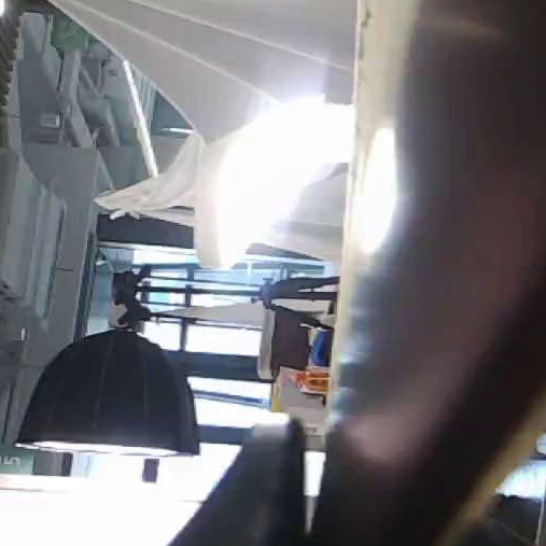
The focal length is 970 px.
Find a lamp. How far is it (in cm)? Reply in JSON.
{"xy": [114, 396], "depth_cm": 387.4}
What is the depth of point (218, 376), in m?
5.033
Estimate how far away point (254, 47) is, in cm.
219.4
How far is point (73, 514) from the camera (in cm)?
436.3
